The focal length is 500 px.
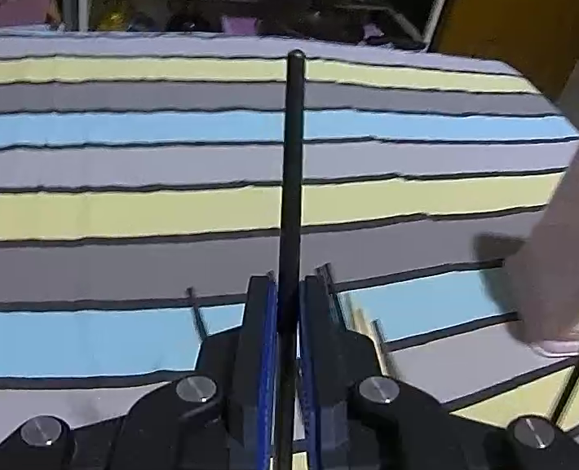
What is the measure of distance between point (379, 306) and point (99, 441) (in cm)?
27.8

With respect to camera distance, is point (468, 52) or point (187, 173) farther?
point (468, 52)

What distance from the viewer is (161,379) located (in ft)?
0.891

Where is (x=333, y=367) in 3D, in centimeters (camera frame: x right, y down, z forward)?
(0.8, 2.4, 8.9)

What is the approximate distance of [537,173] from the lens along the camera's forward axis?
1.610 ft

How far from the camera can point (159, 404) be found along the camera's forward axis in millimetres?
79

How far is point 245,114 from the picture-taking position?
1.497 feet

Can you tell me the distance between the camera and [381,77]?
56.5 centimetres

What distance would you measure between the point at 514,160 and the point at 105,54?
45.5 centimetres

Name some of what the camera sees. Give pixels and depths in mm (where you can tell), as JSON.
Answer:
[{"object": "striped table", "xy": [99, 179], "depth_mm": 363}, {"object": "black chopstick", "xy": [290, 179]}]

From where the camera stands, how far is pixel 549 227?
333mm

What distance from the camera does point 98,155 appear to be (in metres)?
0.380

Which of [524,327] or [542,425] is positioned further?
[524,327]

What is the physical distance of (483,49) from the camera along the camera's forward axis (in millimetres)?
1618

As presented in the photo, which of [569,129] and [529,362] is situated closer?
[529,362]

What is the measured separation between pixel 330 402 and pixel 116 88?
438 millimetres

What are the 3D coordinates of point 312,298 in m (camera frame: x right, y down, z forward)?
(0.005, 0.014, 0.112)

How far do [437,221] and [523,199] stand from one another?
116 mm
